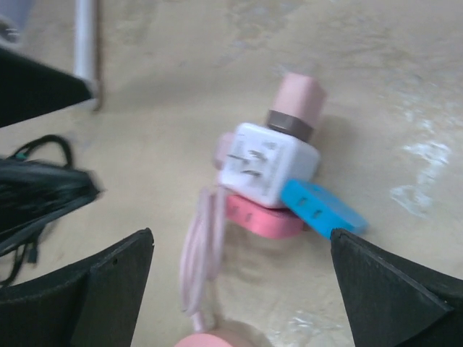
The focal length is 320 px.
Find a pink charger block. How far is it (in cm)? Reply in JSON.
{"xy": [270, 223], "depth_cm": 22.2}
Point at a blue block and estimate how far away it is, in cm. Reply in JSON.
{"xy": [307, 198], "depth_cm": 20.7}
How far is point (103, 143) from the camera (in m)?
0.433
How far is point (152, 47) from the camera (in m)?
0.428
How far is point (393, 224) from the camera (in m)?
0.242
